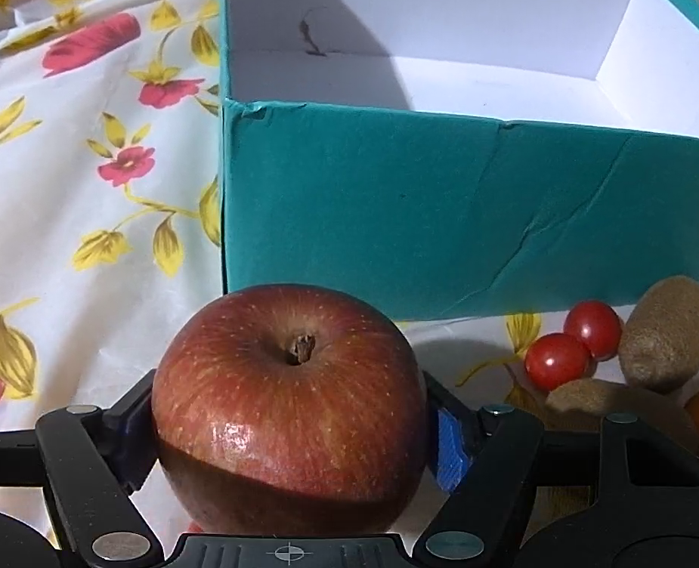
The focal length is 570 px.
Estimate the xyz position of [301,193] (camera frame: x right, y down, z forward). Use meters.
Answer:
(-0.014, -0.027, 0.169)

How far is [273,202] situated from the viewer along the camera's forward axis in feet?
0.558

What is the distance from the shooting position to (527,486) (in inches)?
3.17

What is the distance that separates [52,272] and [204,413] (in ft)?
0.518

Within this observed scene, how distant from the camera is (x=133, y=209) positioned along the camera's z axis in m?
0.245

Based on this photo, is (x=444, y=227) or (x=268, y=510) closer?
(x=268, y=510)

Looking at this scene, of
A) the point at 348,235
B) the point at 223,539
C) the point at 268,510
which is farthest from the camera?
the point at 348,235

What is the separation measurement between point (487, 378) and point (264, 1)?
25.0 cm

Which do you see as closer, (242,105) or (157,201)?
(242,105)

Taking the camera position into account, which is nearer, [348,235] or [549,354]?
[348,235]

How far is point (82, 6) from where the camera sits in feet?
1.112

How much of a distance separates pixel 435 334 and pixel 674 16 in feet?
0.897

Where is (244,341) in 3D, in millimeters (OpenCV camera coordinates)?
(-21, 12, 114)

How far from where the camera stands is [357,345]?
116 millimetres

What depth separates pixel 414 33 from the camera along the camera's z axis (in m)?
0.346

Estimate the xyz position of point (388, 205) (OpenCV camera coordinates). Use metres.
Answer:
(0.013, -0.024, 0.177)

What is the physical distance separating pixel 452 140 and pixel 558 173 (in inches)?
1.66

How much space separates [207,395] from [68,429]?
28 mm

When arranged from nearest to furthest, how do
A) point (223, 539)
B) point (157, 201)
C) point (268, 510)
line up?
point (223, 539), point (268, 510), point (157, 201)

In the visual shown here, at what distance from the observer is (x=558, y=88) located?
0.374 metres

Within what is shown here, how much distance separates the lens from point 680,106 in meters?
0.313

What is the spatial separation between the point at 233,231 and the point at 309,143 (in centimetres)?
4.4

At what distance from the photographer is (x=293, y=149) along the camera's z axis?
15.4 cm
